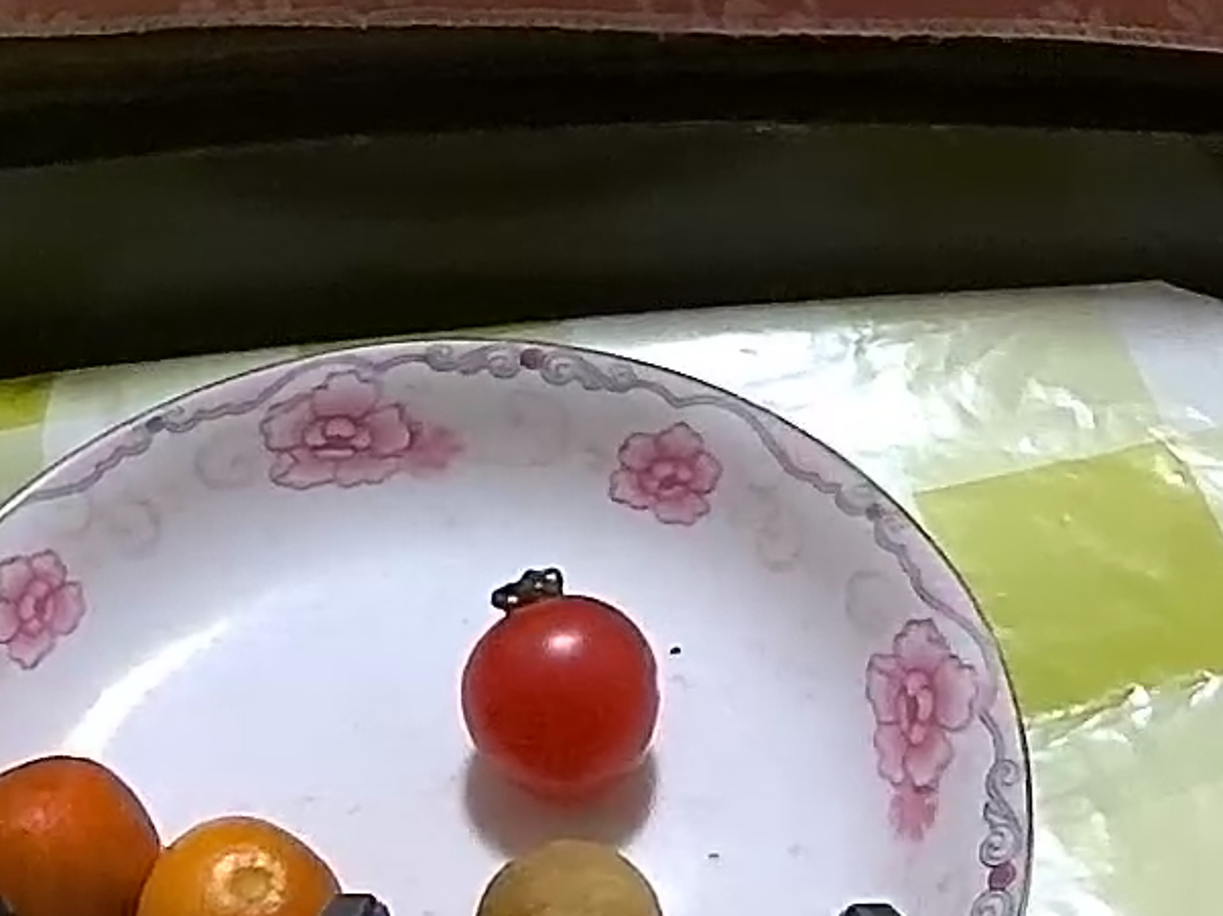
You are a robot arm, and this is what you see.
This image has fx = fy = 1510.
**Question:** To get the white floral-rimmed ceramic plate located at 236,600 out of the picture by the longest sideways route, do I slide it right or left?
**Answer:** Right

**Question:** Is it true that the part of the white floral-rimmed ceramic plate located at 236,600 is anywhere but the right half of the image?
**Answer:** Yes

